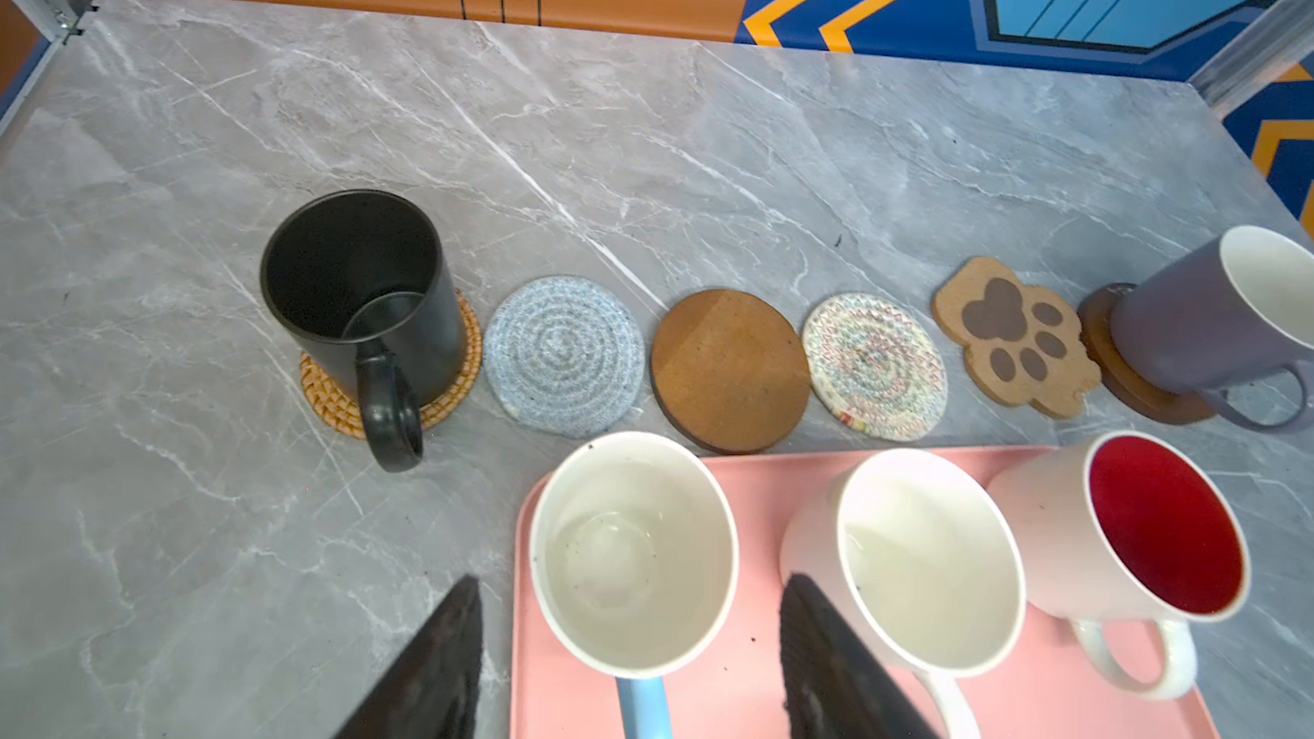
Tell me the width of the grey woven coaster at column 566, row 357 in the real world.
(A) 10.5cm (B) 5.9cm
A
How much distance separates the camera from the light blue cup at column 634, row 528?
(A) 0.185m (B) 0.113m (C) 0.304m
C
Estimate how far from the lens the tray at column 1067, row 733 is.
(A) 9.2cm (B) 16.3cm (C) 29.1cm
C
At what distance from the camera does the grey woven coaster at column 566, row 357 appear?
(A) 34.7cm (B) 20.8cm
A
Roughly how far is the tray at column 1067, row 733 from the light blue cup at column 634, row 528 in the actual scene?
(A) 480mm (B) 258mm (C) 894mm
B
